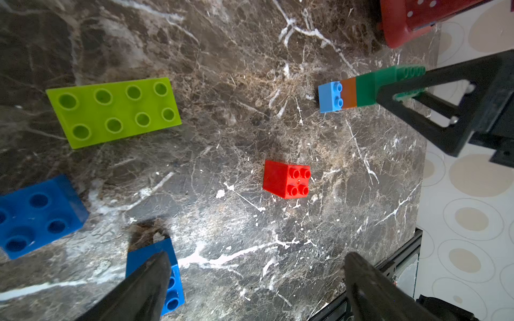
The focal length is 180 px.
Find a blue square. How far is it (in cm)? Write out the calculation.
Location: (329, 90)
Opposite edges: (319, 98), (340, 95)
Size in the image = sqrt((340 - 319)^2 + (98 - 95)^2) = 21 px
True size ≈ 2.5 cm
Distance = focal length * true size / size in the image = 180 * 2.5 / 21 = 21.4 cm
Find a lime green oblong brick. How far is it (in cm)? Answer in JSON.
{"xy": [102, 113], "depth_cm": 11.0}
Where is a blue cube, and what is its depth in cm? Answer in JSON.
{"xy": [43, 212], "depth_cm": 10.0}
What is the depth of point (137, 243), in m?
0.145
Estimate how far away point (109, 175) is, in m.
0.130
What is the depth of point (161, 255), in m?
0.090
